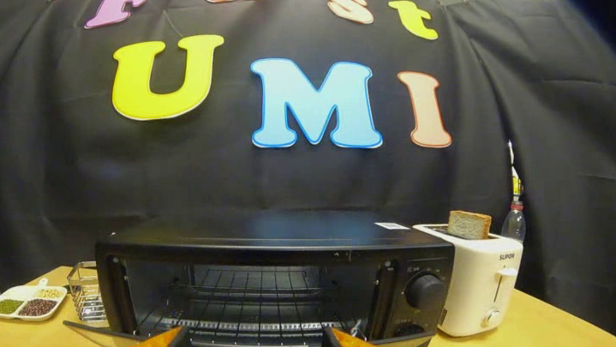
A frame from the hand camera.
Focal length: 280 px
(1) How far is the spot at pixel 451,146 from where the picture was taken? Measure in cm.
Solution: 86.1 cm.
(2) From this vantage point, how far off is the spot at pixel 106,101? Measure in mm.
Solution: 606 mm.
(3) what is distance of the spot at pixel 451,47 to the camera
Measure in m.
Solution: 0.926 m.
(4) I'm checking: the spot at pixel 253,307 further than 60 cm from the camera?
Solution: No.
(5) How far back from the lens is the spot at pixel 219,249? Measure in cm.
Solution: 20.0 cm.
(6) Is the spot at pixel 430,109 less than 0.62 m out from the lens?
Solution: No.
